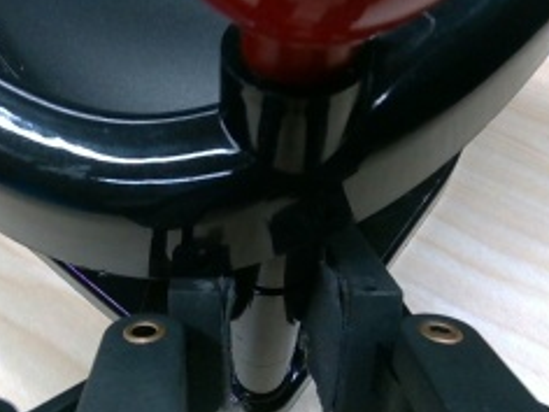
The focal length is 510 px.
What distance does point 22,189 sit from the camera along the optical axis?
65 millimetres

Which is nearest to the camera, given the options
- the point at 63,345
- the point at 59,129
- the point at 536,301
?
the point at 59,129

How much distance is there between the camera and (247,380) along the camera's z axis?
110 mm

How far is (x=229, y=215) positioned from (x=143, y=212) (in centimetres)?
1.1

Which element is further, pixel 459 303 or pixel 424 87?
pixel 459 303

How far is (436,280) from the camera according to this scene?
17.4cm

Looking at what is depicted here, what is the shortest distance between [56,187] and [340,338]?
4.6 centimetres

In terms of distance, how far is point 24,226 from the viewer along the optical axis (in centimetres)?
7.3

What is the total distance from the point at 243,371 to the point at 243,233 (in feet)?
0.160

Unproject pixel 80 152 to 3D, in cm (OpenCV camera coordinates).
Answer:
(-2.6, -0.7, 6.5)

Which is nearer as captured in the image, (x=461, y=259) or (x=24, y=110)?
(x=24, y=110)

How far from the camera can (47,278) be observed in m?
0.164

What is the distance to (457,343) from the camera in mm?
70

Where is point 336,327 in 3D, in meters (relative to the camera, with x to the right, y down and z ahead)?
(0.009, 0.018, 0.078)

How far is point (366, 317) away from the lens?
0.075m

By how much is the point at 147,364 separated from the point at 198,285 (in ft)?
0.049

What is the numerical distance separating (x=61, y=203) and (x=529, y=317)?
0.154m

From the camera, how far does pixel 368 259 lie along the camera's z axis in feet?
0.275

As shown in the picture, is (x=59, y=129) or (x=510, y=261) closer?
(x=59, y=129)

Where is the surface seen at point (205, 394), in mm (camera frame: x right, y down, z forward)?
(-11, 29, 76)

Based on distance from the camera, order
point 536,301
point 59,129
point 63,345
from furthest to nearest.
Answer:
point 536,301 > point 63,345 > point 59,129

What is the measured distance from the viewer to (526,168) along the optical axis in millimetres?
205

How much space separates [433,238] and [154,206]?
13.8cm
